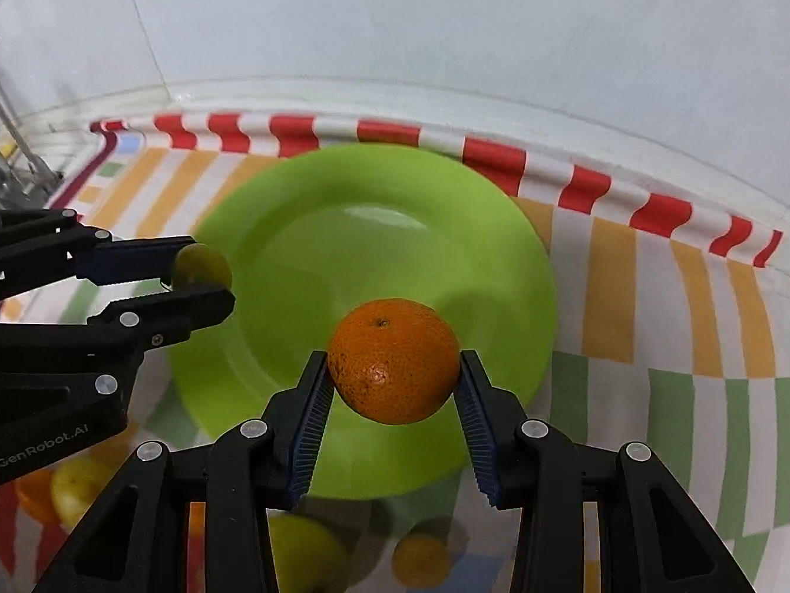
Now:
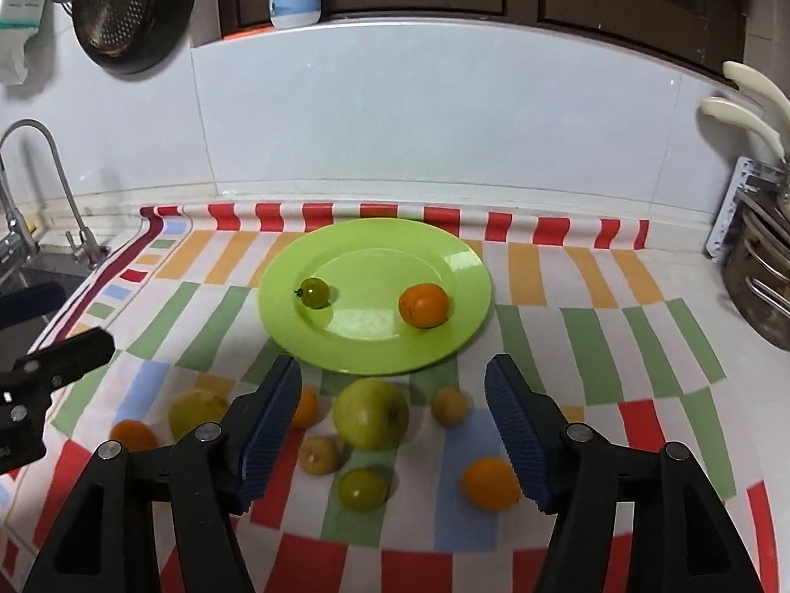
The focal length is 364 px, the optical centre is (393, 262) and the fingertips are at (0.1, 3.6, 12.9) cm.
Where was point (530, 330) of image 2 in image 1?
[597, 406]
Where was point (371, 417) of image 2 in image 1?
[288, 590]
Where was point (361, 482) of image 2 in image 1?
out of view
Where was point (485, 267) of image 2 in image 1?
[551, 262]
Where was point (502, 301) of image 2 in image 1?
[566, 343]
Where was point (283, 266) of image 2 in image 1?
[228, 218]
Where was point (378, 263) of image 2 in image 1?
[372, 234]
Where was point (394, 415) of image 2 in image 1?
[321, 590]
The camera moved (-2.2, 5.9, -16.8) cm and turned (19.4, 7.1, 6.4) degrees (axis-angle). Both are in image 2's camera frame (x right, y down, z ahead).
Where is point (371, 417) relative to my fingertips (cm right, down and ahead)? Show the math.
Match in image 1: (288, 590)
Lens distortion: too large to triangulate
Estimated depth ~ 20.3 cm
Right of the camera ~ -1.3 cm
Down from the camera ~ 9.2 cm
From the fingertips = (right, down, depth) - fingertips = (-1.3, 9.2, 20.3) - (0.1, 3.6, 12.9) = (-1.4, 5.6, 7.4) cm
If I closed now, would that point be between the fingertips? no
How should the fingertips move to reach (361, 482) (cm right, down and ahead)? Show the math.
Match in image 1: out of view, so can't triangulate
Estimated depth ~ 18.3 cm
Right of the camera ~ -1.9 cm
Down from the camera ~ 12.8 cm
From the fingertips = (right, down, depth) - fingertips = (-1.9, 12.8, 18.3) - (0.1, 3.6, 12.9) = (-2.0, 9.2, 5.4) cm
If I closed now, would that point be between the fingertips? no
